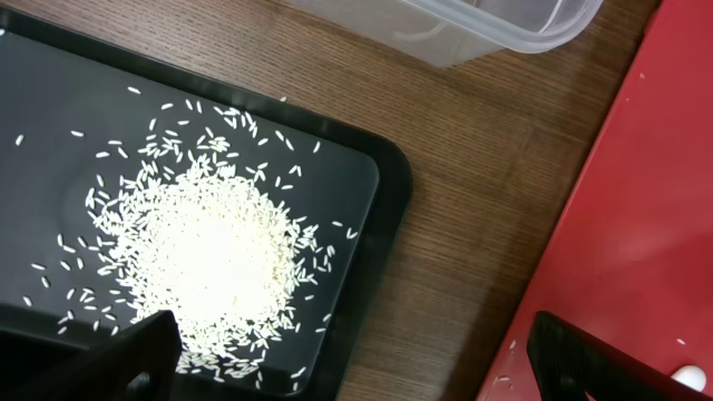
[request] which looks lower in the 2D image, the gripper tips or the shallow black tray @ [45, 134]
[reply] the gripper tips
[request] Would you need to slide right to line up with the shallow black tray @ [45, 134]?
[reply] no
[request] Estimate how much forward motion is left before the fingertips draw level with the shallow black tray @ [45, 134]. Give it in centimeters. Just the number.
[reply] 11.8
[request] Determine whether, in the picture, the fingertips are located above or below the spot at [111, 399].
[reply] above
